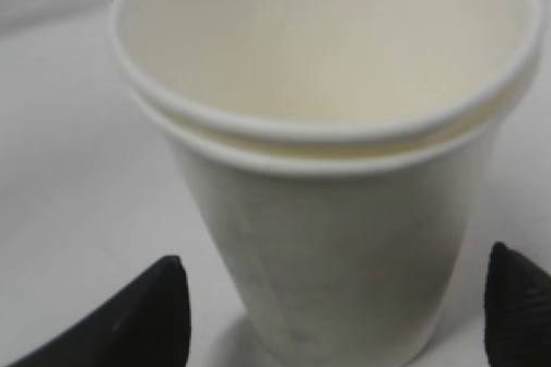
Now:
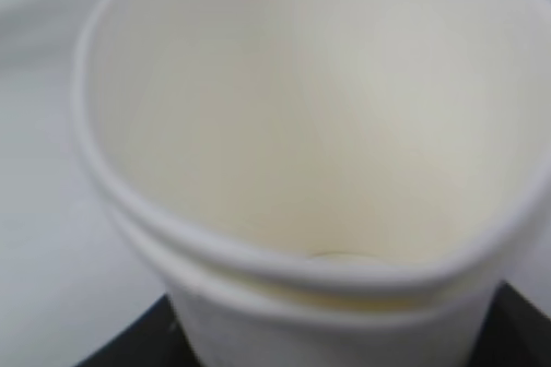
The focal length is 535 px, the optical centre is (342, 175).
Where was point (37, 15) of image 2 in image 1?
out of view
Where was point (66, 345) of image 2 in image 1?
[23, 183]
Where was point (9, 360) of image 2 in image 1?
out of view
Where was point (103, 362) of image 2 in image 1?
on the gripper
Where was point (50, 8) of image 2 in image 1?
out of view
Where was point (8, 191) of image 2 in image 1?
out of view
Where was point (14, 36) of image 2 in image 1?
out of view
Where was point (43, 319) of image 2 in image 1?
out of view
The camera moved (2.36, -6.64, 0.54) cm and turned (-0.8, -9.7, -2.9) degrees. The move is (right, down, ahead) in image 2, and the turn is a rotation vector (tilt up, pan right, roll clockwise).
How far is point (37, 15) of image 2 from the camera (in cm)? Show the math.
In image 1: out of view, so can't triangulate
Estimated depth ≈ 42.1 cm
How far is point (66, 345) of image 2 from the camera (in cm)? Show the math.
In image 1: (23, 183)
Lens distortion: small
Without the rotation = (23, 183) rotated by (0.8, 9.7, 2.9) degrees = (136, 162)
Shift in y = 162 − 345 = -183 px
Pixels from centre = 162 − 175 = -13 px
Depth = (focal length × move down − pixels from centre × move ahead) ÷ shift = (535 × (-6.64) − (-13) × 0.54) ÷ (-183) = (-3552.4 − (-7.02)) ÷ (-183) = -3545.38 ÷ (-183) = 19.4 cm
